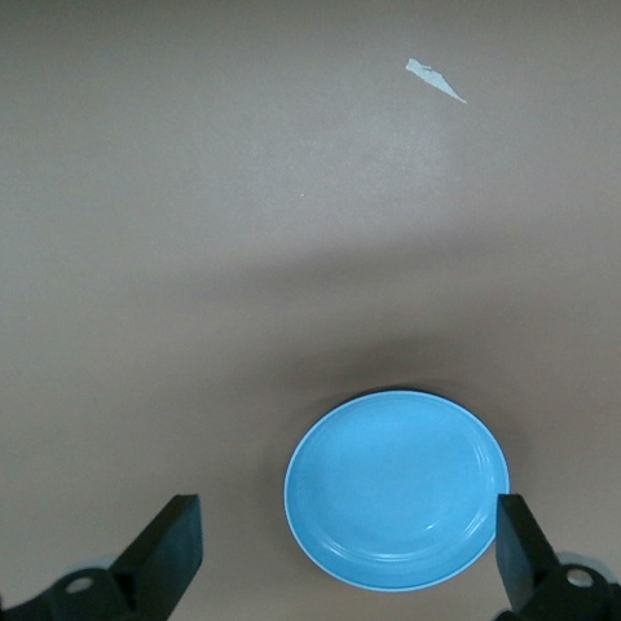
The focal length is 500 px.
Is my end effector aligned on the blue plate @ column 397, row 489 inside 5 cm?
no
Teleop check — nudging the hand 46 cm forward, would it still be short of the blue plate @ column 397, row 489?
no
